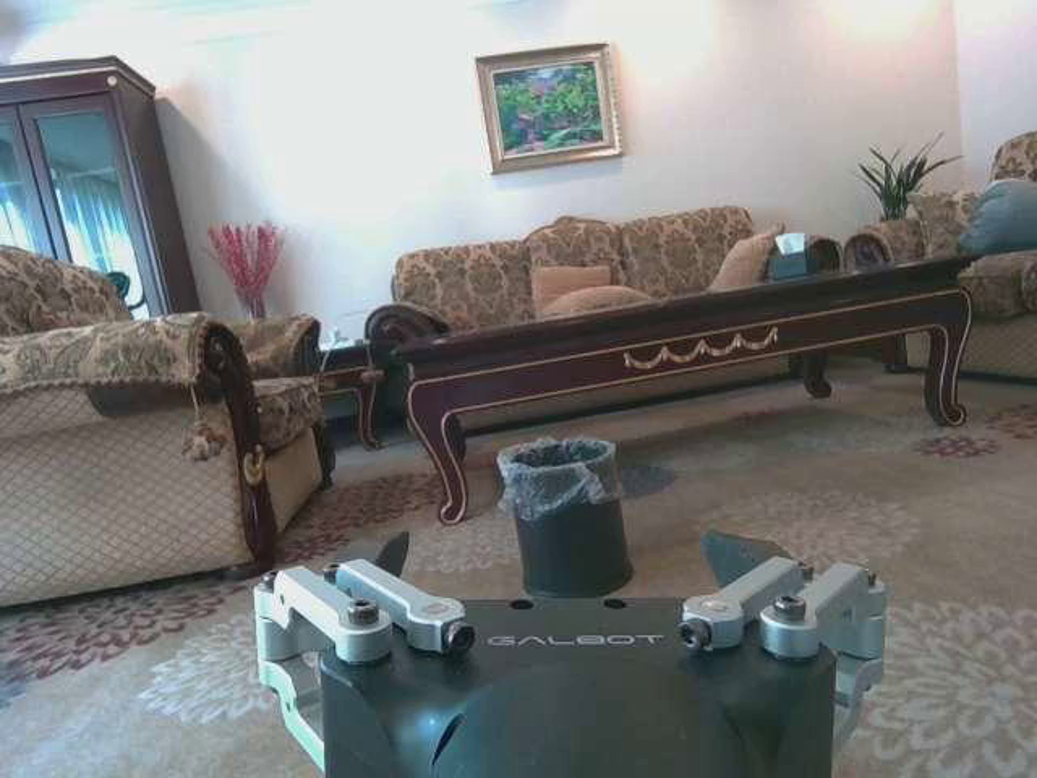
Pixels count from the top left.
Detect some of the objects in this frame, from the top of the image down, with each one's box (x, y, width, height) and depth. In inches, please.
1. framed painting: [476, 44, 146, 129]; 149.2 in
2. dark wooden cabinet: [0, 57, 199, 259]; 128.3 in
3. floral sofa: [846, 131, 191, 248]; 89.8 in
4. green potted plant: [859, 133, 102, 87]; 149.9 in
5. blue cushion: [959, 180, 78, 74]; 92.9 in
6. beige cushion: [907, 190, 70, 68]; 105.1 in
7. floral sofa: [366, 206, 423, 224]; 139.4 in
8. beige cushion: [614, 206, 139, 94]; 142.5 in
9. pink flower vase: [207, 222, 77, 97]; 142.8 in
10. beige cushion: [708, 224, 76, 68]; 129.1 in
11. tissue box: [766, 233, 52, 47]; 86.0 in
12. floral armchair: [0, 246, 334, 360]; 59.7 in
13. beige cushion: [959, 251, 78, 68]; 86.9 in
14. dark wooden coffee table: [395, 258, 577, 266]; 72.7 in
15. beige cushion: [531, 266, 80, 52]; 138.1 in
16. beige cushion: [541, 285, 112, 33]; 117.2 in
17. wooden side table: [318, 340, 66, 111]; 119.1 in
18. beige cushion: [253, 376, 69, 76]; 74.2 in
19. black trash can: [497, 438, 135, 160]; 46.7 in

